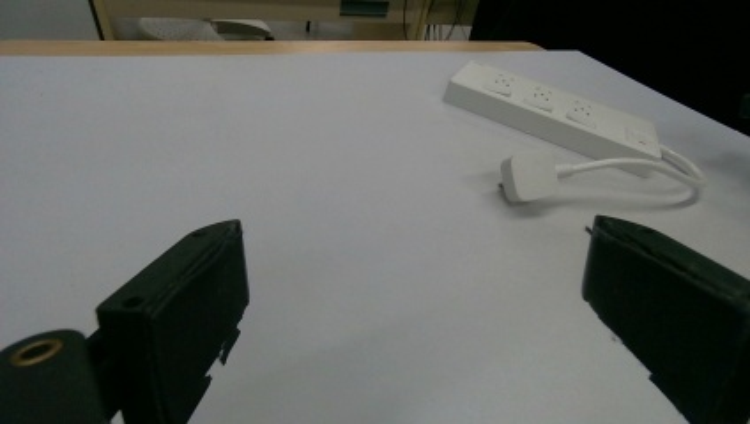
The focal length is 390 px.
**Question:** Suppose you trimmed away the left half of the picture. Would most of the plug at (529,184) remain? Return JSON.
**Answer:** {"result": "yes"}

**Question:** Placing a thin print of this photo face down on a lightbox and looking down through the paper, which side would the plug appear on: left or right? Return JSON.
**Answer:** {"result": "left"}

